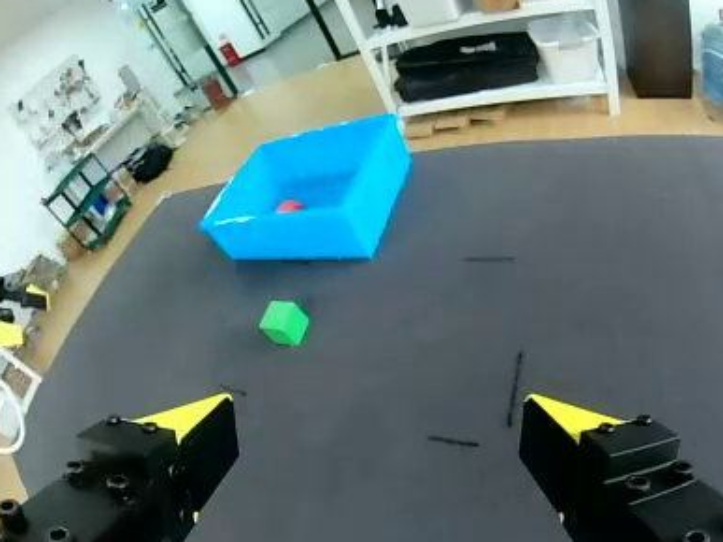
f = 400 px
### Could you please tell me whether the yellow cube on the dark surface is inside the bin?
The cube is green, and it's outside the bin.

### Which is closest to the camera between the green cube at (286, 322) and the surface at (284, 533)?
The surface at (284, 533) sits closer.

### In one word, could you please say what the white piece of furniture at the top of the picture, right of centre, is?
Shelf

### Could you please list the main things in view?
Blue bin, green cube, gripper fingers, dark grey surface, white shelves

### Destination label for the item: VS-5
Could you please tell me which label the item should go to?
The item should go to VS-5.

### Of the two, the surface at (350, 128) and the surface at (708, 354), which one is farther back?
The surface at (350, 128), it's more distant.

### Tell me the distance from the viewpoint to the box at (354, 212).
That's 368 millimetres.

